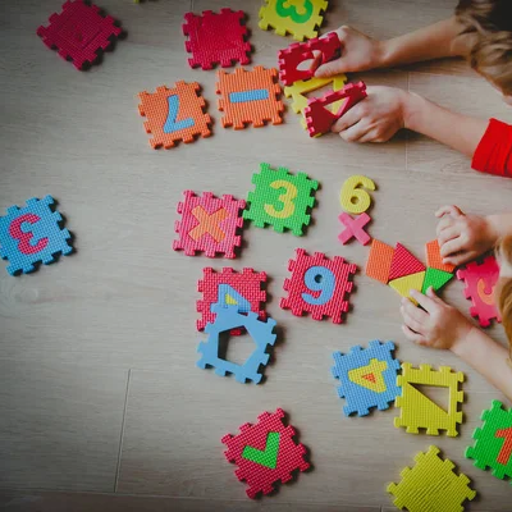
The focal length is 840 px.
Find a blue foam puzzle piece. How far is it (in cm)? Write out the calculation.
Location: (359, 392)
Edges: (357, 414), (376, 339)
Apparent size = √((376 − 357)² + (414 − 339)²) = 77 px
Real size ≈ 9.5 cm
Depth = focal length × real size ÷ apparent size = 840 × 9.5 ÷ 77 = 103.6 cm
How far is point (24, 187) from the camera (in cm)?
105.6
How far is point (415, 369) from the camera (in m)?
1.045
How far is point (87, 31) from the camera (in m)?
1.085
